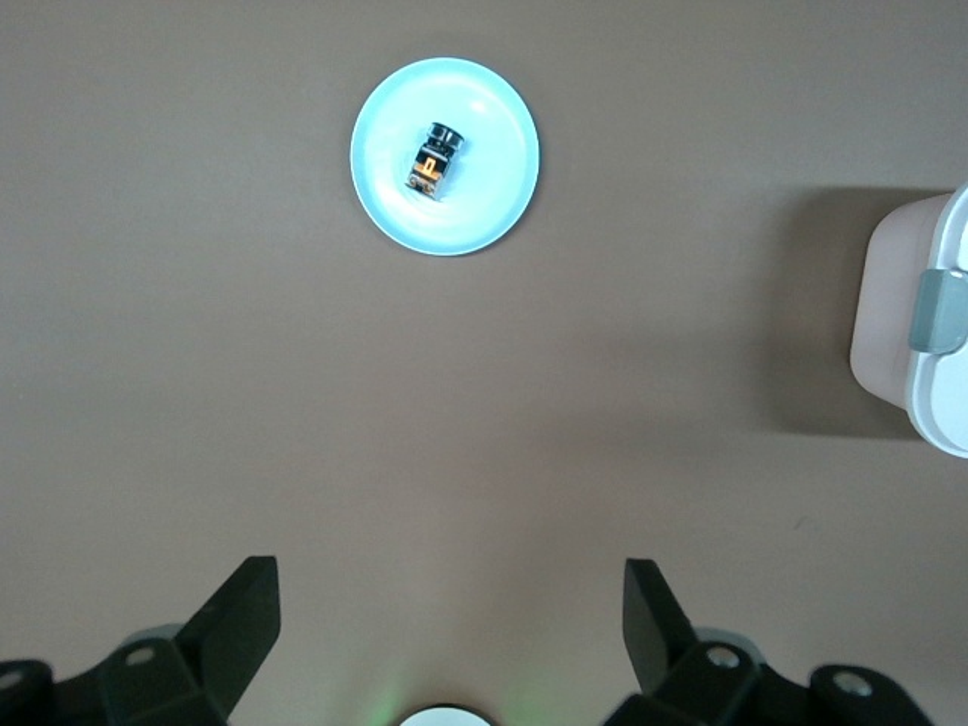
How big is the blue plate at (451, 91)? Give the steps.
True size ≈ 18.6 cm
Edge pixels: (376, 88), (512, 224)
Apparent size = √((512 - 376)² + (224 - 88)²) = 192 px
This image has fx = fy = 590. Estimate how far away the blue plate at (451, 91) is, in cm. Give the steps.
Distance from the camera = focal length × true size / apparent size = 590 × 18.6 / 192 = 57.2 cm
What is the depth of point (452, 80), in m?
0.569
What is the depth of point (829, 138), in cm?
57.6
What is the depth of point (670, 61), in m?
0.567
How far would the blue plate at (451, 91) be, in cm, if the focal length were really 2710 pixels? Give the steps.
Distance from the camera = focal length × true size / apparent size = 2710 × 18.6 / 192 = 262.5 cm
